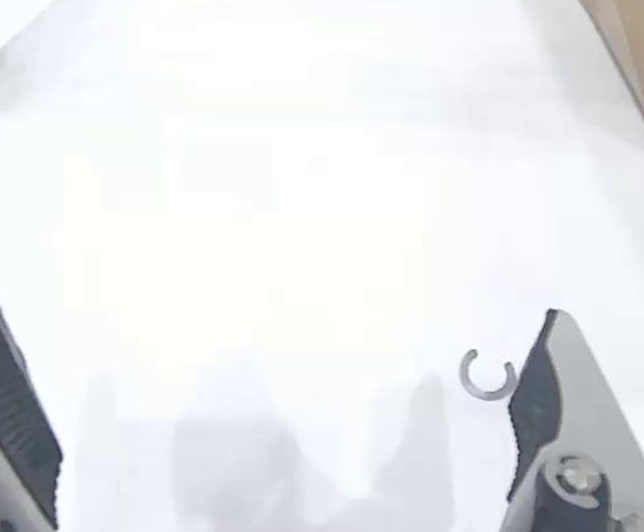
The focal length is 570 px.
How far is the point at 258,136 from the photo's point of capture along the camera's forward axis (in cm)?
25.1

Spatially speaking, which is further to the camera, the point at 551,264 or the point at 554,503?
the point at 551,264

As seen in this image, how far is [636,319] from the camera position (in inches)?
8.00

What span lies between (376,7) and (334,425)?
20.3cm

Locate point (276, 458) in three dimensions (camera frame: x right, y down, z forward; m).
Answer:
(-0.015, 0.065, 0.187)

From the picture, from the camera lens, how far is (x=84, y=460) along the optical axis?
188 millimetres

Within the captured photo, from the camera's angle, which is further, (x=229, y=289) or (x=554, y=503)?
(x=229, y=289)

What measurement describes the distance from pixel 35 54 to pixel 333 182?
0.585 ft

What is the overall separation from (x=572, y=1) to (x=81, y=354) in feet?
0.888

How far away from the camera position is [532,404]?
0.113 m

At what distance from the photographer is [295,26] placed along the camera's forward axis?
280mm

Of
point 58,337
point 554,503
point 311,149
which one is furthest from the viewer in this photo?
point 311,149

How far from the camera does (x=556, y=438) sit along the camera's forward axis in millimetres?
96

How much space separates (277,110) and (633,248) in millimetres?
154

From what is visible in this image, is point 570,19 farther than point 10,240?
Yes

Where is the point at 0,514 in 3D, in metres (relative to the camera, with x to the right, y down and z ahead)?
(-0.044, 0.035, 0.072)

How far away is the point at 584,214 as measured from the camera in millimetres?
224

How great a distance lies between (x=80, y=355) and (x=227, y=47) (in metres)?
0.165

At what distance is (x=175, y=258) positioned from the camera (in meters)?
0.225

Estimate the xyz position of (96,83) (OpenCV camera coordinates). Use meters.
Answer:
(-0.111, -0.091, 0.272)

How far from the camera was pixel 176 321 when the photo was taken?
0.696 ft

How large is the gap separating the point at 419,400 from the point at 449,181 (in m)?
0.091

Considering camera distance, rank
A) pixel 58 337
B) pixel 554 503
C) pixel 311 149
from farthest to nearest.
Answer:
pixel 311 149
pixel 58 337
pixel 554 503
